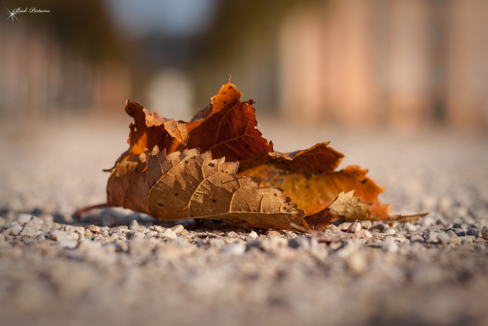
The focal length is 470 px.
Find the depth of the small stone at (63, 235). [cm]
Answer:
Approx. 14.4 cm
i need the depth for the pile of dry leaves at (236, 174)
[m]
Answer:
Approx. 0.151 m
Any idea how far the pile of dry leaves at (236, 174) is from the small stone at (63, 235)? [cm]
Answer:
Approx. 5.6 cm
